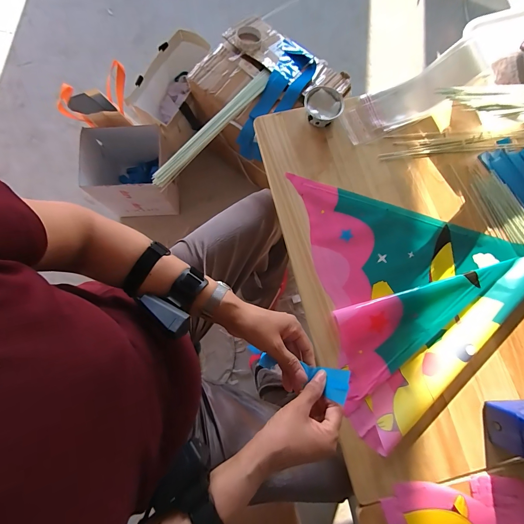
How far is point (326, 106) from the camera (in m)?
0.588
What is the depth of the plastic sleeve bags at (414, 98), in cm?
61.1
